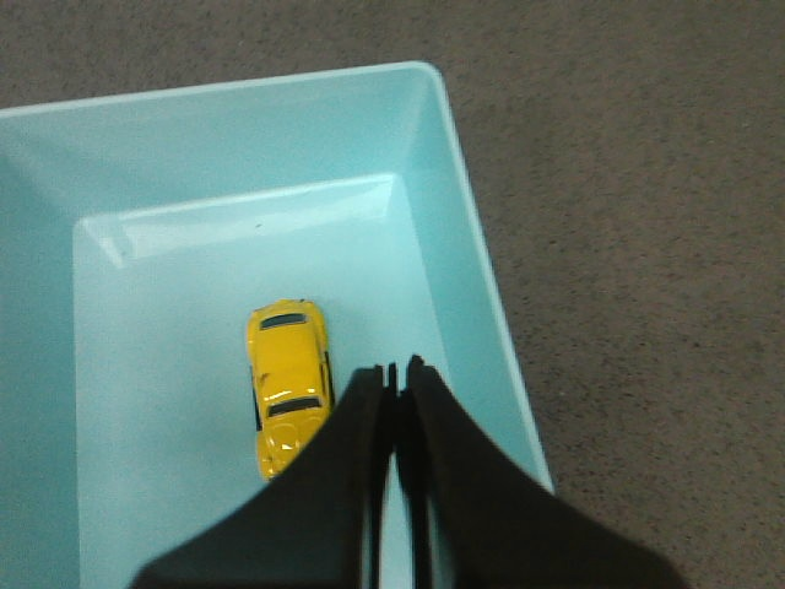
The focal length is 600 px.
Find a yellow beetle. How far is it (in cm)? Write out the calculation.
Pixel: (287, 331)
Edge pixels: (255, 390), (330, 384)
Apparent span = √((330 − 255)² + (390 − 384)²) = 75 px
Physical span ≈ 4.1 cm
Distance from the camera = focal length × physical span ÷ apparent span = 600 × 4.1 ÷ 75 = 32.8 cm
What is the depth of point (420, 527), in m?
0.095
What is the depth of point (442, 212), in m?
0.345
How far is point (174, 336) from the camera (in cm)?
37.0
